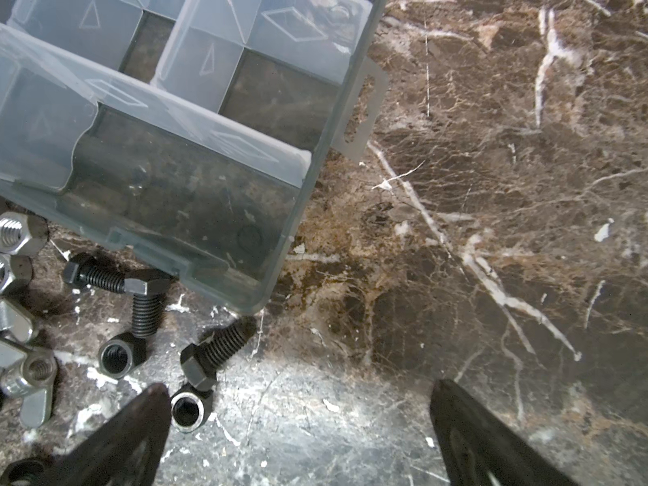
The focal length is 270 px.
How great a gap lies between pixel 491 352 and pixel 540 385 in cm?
3.1

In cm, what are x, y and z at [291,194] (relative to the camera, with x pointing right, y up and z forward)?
(-2.0, 2.8, 16.5)

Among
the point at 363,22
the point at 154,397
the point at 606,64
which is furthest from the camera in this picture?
the point at 606,64

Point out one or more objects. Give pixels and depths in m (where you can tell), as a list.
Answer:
- black nut (186,409): 0.151 m
- marble tabletop (502,210): 0.169 m
- grey box (284,236)

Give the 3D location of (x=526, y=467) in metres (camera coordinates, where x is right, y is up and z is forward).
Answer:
(0.045, -0.047, 0.065)

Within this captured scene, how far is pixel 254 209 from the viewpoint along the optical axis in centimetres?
16.4

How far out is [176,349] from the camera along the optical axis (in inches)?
6.22

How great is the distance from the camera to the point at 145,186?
0.533 ft

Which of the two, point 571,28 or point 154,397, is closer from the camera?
point 154,397

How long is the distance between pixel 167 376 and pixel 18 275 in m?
0.11

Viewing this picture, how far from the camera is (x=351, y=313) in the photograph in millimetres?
163

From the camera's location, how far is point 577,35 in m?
0.18

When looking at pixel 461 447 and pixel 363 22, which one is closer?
pixel 461 447

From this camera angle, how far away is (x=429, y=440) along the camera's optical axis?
0.524 feet

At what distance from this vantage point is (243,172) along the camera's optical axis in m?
0.17

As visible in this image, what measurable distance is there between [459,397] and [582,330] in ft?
0.43

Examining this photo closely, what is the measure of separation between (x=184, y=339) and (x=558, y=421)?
216mm

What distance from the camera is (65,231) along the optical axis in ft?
0.53
